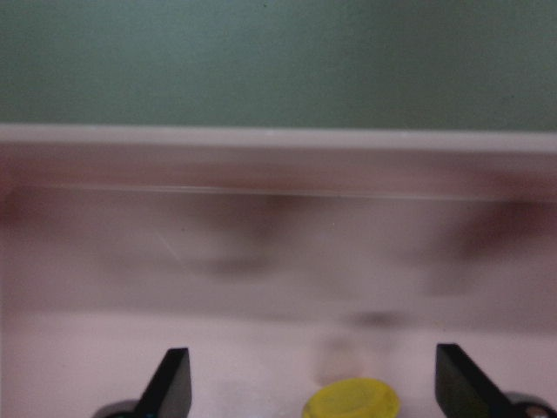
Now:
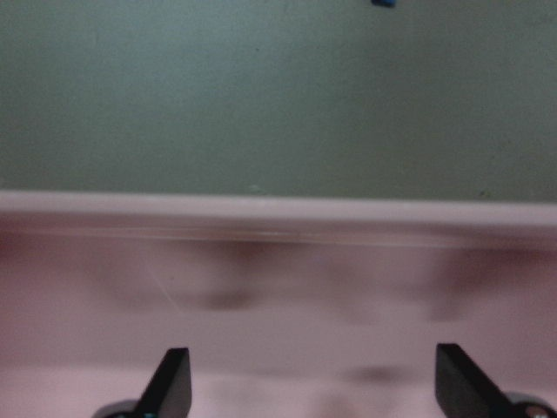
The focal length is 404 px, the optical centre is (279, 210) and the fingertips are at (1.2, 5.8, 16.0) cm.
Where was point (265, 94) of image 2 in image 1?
[272, 50]
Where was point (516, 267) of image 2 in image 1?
[522, 224]
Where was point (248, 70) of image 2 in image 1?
[255, 26]
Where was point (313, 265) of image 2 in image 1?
[317, 221]
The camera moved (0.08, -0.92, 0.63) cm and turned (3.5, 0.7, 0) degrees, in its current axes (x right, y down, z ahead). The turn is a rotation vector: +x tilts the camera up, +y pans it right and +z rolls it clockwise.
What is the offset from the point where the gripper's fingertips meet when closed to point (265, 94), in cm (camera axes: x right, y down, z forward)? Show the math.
Match in image 1: (272, 50)
Lens distortion: small
Without the rotation = (272, 50) rotated by (-3.5, -0.7, 0) degrees = (267, 78)
Shift in y = 78 - 94 = -16 px
Pixels from centre = 78 - 210 = -132 px
Depth = (focal length * move down - pixels from centre * move ahead) / shift = (404 * (-0.92) - (-132) * 0.63) / (-16) = (-371.68 - (-83.16)) / (-16) = -288.52 / (-16) = 18.0 cm
Right of the camera = (x - centre x) * depth / focal length = (265 - 279) * 18.0 / 404 = -0.6 cm
Down from the camera = (y - centre y) * depth / focal length = (94 - 210) * 18.0 / 404 = -5.2 cm
From the fingertips = (right, down, depth) - fingertips = (-0.6, -5.2, 18.0) - (1.2, 5.8, 16.0) = (-1.8, -11.0, 2.0) cm
Would closing now pinch that exact spot? no
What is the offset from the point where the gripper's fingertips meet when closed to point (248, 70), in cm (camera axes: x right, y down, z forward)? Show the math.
Match in image 1: (255, 26)
Lens distortion: small
Without the rotation = (255, 26) rotated by (-3.5, -0.7, 0) degrees = (251, 55)
Shift in y = 55 - 70 = -15 px
Pixels from centre = 55 - 210 = -155 px
Depth = (focal length * move down - pixels from centre * move ahead) / shift = (404 * (-0.92) - (-155) * 0.63) / (-15) = (-371.68 - (-97.65)) / (-15) = -274.03 / (-15) = 18.3 cm
Right of the camera = (x - centre x) * depth / focal length = (248 - 279) * 18.3 / 404 = -1.4 cm
Down from the camera = (y - centre y) * depth / focal length = (70 - 210) * 18.3 / 404 = -6.3 cm
From the fingertips = (right, down, depth) - fingertips = (-1.4, -6.3, 18.3) - (1.2, 5.8, 16.0) = (-2.6, -12.1, 2.3) cm
Would closing now pinch that exact spot? no
